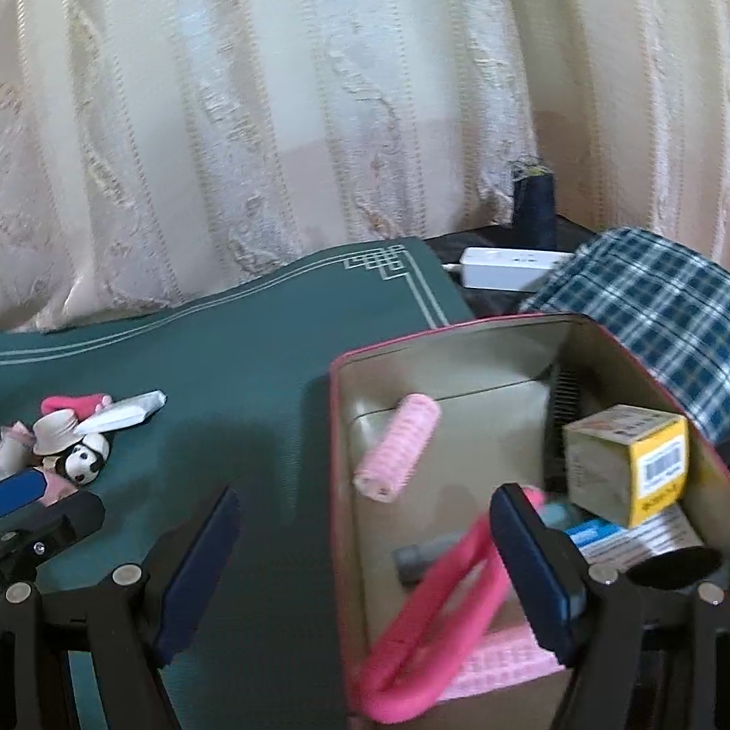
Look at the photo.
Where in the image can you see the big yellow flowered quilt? not in view
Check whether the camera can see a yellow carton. yes
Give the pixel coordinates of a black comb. 564,408
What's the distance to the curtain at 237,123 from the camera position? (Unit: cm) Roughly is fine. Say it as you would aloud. thirty-six centimetres
